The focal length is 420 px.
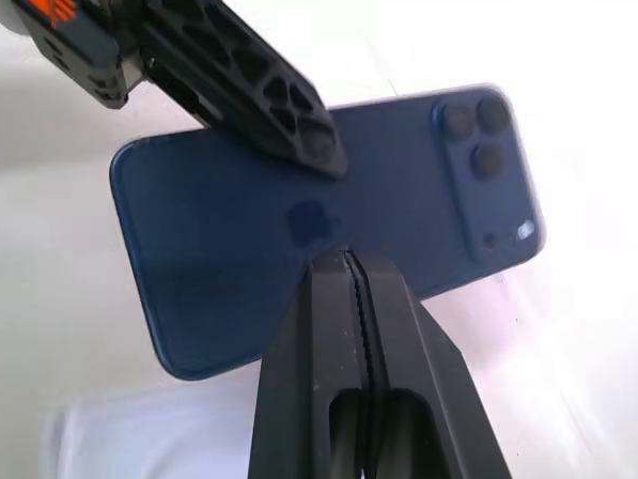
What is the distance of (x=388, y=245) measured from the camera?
0.141m

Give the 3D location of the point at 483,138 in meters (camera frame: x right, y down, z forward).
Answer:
(0.062, -0.038, 0.159)

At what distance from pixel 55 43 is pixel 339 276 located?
0.104 metres

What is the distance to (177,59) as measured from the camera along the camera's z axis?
12.2 centimetres

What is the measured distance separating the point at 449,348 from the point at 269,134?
8.4 cm

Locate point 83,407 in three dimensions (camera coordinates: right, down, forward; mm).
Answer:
(-97, 69, 170)

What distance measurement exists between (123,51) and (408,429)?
0.124 m

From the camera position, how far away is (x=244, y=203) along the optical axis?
4.90 inches

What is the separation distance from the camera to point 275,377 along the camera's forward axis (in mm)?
62

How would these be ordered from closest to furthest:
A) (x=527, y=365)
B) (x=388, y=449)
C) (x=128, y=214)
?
1. (x=388, y=449)
2. (x=128, y=214)
3. (x=527, y=365)

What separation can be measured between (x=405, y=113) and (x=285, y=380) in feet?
0.372

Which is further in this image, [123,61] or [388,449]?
[123,61]

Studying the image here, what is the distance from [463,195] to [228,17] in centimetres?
9.8

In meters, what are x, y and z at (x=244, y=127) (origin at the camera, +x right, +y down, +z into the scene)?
(-0.023, -0.034, 0.126)

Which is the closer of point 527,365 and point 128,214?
point 128,214

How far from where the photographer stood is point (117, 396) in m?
0.176

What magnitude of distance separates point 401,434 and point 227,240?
0.078 meters

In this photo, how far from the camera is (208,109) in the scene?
0.435ft

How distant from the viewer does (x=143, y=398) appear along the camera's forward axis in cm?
17.9

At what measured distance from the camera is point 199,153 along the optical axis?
4.76 inches

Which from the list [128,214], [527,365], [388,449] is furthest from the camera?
[527,365]

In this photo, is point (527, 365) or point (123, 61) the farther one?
point (527, 365)

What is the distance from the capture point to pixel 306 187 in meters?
0.131
